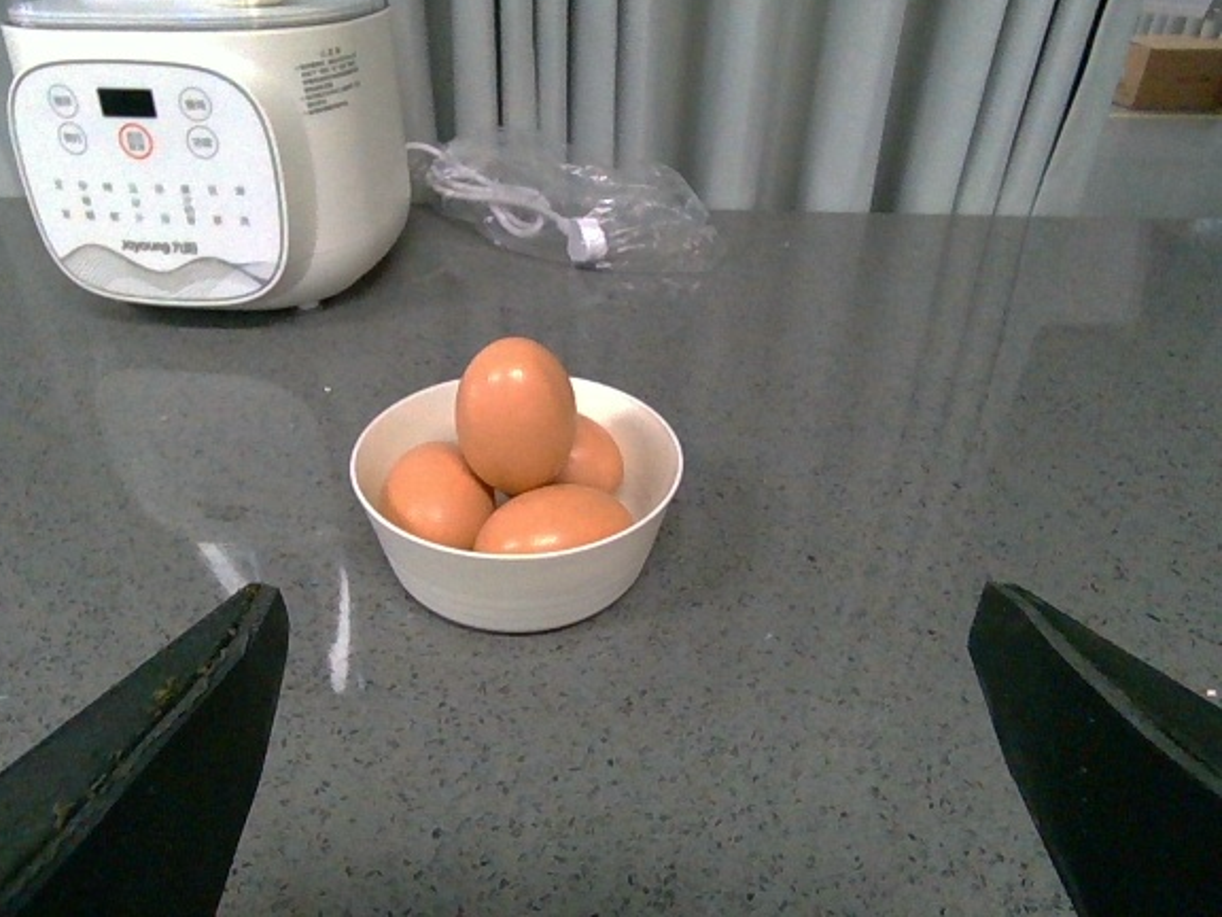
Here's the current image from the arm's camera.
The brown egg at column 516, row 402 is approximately 4.1 cm in width.
